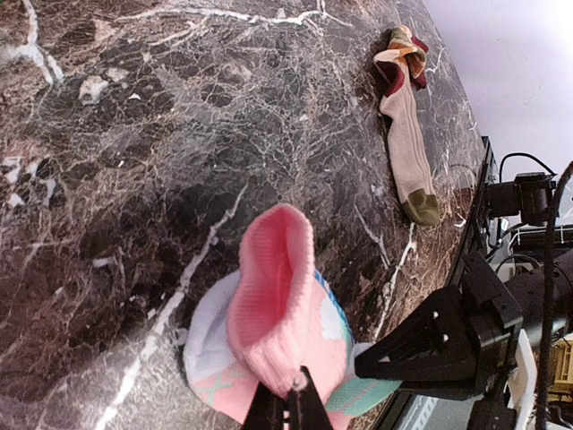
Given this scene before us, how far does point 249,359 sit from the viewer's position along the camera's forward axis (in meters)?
0.076

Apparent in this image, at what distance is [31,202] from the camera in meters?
0.102

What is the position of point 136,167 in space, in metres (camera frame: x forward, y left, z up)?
(0.134, 0.068, 0.023)

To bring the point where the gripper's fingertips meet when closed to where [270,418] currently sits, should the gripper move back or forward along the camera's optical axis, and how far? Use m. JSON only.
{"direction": "back", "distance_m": 0.030}

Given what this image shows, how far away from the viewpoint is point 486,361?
13.0 cm

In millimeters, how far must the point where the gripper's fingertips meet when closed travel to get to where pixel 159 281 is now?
78

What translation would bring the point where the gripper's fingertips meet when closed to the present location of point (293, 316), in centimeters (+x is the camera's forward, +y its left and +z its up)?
(-1.0, -0.2, 2.5)

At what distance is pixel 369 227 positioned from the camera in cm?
24.2

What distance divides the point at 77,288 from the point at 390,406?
0.296 meters

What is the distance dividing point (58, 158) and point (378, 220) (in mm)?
232

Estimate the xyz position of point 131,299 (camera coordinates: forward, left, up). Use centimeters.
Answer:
(12.7, 6.8, -3.8)

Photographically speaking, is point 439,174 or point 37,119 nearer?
point 37,119

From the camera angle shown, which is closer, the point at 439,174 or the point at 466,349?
the point at 466,349

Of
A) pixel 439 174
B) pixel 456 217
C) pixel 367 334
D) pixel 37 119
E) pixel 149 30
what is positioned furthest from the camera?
pixel 456 217

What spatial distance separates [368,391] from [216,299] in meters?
0.114

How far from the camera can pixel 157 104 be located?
0.465 ft

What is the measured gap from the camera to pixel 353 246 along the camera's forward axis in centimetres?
22.7

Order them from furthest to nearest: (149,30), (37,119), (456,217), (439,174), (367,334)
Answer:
(456,217) → (439,174) → (367,334) → (149,30) → (37,119)

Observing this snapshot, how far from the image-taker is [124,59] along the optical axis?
0.429 ft

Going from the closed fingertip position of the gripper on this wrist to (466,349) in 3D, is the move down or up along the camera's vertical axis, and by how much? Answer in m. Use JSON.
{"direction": "down", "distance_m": 0.024}

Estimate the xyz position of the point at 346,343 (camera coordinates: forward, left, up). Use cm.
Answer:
(17.1, -4.0, -7.6)

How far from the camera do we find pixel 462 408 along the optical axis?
391 millimetres

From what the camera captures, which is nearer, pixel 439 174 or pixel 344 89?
pixel 344 89

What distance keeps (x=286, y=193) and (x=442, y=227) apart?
9.87 inches

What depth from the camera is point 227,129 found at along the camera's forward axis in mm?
168

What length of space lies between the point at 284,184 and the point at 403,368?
0.138m

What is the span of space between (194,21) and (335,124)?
12.7cm
